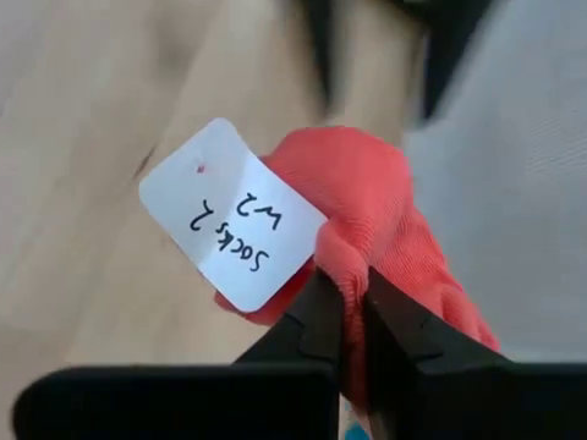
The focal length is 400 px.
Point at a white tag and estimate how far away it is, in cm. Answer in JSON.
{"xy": [241, 224], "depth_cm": 11.1}
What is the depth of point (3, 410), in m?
0.217
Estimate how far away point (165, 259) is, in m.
0.271
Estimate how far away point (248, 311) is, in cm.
10.6
